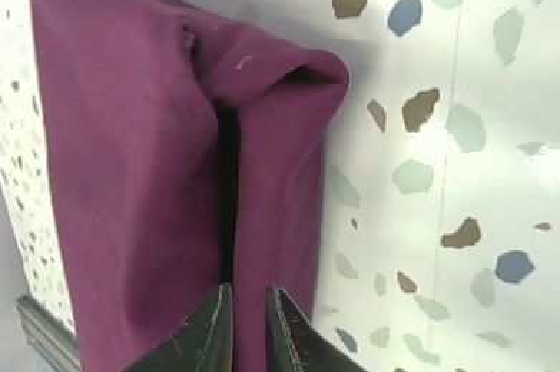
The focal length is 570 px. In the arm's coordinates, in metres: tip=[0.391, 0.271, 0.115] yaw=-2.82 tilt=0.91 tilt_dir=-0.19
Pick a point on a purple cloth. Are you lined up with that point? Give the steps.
Purple cloth: at (136, 65)
Where the gripper would land if lowered vertically: (460, 192)
Gap right in the picture ≈ -0.093 m
Gap up in the picture ≈ 0.044 m
Picture right, in the arm's axes = (cos(yaw), sin(yaw)) = (cos(-2.82), sin(-2.82)) = (-0.949, -0.316)
Picture up, in the arm's axes = (-sin(yaw), cos(yaw)) = (0.316, -0.949)
Move = gap right · picture right + gap up · picture up = -0.093 · (-0.949, -0.316) + 0.044 · (0.316, -0.949) = (0.102, -0.012) m
Target = tip + move = (0.391, 0.271) + (0.102, -0.012) = (0.493, 0.259) m
Length of the move = √(0.102² + (-0.012)²) = 0.103 m
Lined up (within 0.02 m)? 0.103 ≥ 0.02, so no
